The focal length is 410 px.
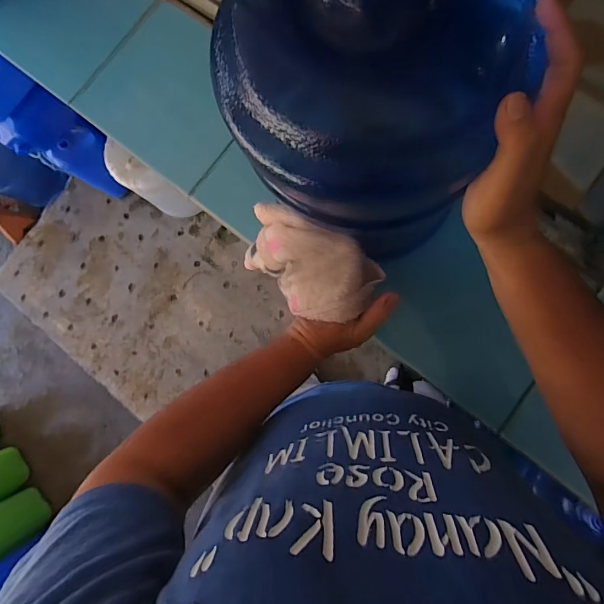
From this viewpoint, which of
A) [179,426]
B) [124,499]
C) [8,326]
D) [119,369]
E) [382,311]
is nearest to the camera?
[124,499]

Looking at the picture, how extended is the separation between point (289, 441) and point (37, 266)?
5.792ft

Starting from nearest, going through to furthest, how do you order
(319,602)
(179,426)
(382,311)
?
1. (319,602)
2. (179,426)
3. (382,311)

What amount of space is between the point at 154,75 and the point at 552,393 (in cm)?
85.4

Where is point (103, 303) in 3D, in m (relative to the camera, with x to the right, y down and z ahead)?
(-0.813, -0.008, 1.688)

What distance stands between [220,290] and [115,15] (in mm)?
964

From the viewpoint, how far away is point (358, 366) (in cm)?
153.5

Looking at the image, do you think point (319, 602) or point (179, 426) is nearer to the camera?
point (319, 602)

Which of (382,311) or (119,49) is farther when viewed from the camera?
(119,49)

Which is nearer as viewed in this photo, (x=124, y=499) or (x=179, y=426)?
(x=124, y=499)

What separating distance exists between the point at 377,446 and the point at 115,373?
1519mm

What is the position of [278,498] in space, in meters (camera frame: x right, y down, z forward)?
(-0.016, 0.131, 0.293)

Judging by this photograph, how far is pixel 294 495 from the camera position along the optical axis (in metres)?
0.295

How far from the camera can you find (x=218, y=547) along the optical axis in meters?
0.263

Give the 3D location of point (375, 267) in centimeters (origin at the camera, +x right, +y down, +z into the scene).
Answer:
(8.7, -4.4, 47.5)

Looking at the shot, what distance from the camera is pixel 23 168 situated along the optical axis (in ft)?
5.334

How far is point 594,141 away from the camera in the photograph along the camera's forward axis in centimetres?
61.3

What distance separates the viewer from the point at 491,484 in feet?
1.029

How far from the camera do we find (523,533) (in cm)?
26.0

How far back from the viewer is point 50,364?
1.848 meters

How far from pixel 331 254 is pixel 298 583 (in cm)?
28.3

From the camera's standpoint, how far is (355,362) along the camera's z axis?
1.538 m

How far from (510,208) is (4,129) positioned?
4.724ft
